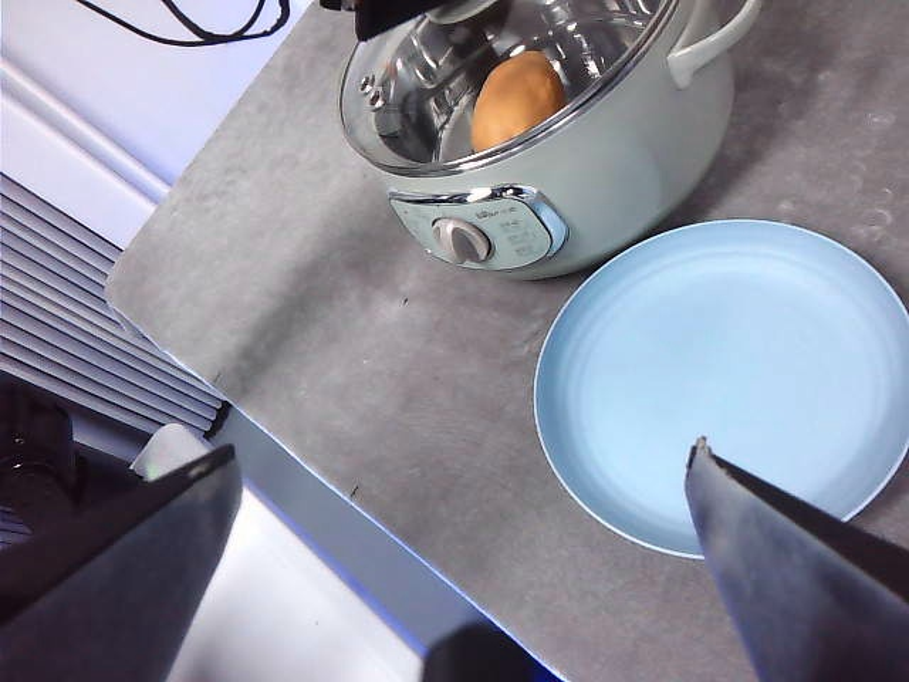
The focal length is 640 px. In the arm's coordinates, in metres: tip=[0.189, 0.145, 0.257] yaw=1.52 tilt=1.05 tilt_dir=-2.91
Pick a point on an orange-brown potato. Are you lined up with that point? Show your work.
Orange-brown potato: pixel (514, 97)
Spot straight below the gripper: (683, 654)
Gap right in the picture ≈ -0.026 m
Gap up in the picture ≈ 0.309 m
Picture right, in the arm's axes = (cos(yaw), sin(yaw)) = (cos(1.52), sin(1.52)) = (0.051, 0.999)
Picture up, in the arm's axes = (-sin(yaw), cos(yaw)) = (-0.999, 0.051)
Move = gap right × picture right + gap up × picture up = -0.026 × (0.051, 0.999) + 0.309 × (-0.999, 0.051) = (-0.310, -0.010) m
Goal = tip + move = (0.189, 0.145) + (-0.310, -0.010) = (-0.121, 0.135) m
Length of the move = √((-0.310)² + (-0.010)²) = 0.310 m
Lined up (within 0.02 m)? 0.310 ≥ 0.02, so no
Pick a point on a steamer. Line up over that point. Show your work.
Steamer: pixel (597, 171)
Spot straight below the gripper: (683, 654)
Gap right in the picture ≈ 0.015 m, ignoring height (the point only appears left of the landing spot because of the viewpoint)
Gap up in the picture ≈ 0.231 m
Picture right, in the arm's axes = (cos(yaw), sin(yaw)) = (cos(1.52), sin(1.52)) = (0.051, 0.999)
Picture up, in the arm's axes = (-sin(yaw), cos(yaw)) = (-0.999, 0.051)
Move = gap right × picture right + gap up × picture up = 0.015 × (0.051, 0.999) + 0.231 × (-0.999, 0.051) = (-0.230, 0.027) m
Goal = tip + move = (0.189, 0.145) + (-0.230, 0.027) = (-0.041, 0.172) m
Length of the move = √((-0.230)² + 0.027²) = 0.232 m
Lined up already (within 0.02 m)? 0.232 ≥ 0.02, so no
